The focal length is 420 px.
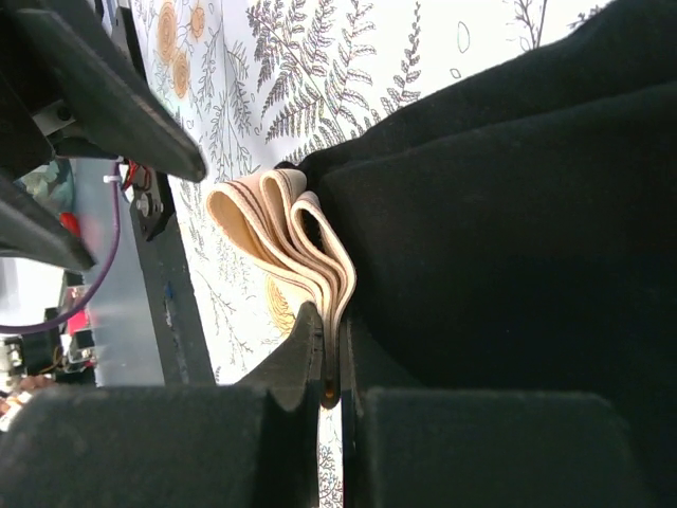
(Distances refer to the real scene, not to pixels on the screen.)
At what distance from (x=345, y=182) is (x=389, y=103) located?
0.097ft

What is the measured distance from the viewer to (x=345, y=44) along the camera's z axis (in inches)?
5.87

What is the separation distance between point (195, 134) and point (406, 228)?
0.626ft

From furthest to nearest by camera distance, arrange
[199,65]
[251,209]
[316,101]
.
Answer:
[199,65] → [316,101] → [251,209]

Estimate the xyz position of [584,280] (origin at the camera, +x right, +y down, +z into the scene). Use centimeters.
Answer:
(5.5, 0.5, 9.2)

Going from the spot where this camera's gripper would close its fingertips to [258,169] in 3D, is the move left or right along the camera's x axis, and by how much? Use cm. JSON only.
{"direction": "left", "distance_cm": 3.8}

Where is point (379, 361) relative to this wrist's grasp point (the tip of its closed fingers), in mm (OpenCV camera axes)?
(10, 3, -59)

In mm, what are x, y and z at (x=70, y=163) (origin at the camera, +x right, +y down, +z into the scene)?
(-432, -153, 661)

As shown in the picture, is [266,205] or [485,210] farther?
[266,205]

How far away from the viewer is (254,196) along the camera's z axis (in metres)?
0.127

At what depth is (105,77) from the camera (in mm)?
129

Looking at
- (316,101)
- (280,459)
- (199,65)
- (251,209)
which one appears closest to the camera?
(280,459)

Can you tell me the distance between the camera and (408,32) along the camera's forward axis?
0.417 ft

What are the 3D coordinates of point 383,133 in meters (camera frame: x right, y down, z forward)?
(0.014, -0.041, 0.135)

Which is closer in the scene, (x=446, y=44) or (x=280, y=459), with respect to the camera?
(x=280, y=459)

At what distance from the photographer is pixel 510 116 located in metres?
0.103

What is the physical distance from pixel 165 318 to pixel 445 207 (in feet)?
0.989

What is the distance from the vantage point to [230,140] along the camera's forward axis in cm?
22.6

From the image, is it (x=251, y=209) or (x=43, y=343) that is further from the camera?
(x=43, y=343)

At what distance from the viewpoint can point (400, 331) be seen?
0.134m

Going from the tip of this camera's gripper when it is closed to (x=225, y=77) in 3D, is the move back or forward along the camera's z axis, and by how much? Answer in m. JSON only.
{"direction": "forward", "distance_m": 0.073}

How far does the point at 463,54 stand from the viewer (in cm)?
11.4

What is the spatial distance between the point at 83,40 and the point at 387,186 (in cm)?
10.4

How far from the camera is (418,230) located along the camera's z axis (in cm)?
12.2

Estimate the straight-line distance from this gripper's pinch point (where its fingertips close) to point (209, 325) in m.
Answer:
0.153

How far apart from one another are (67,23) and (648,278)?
17.1cm

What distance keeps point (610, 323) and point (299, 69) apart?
0.145 m
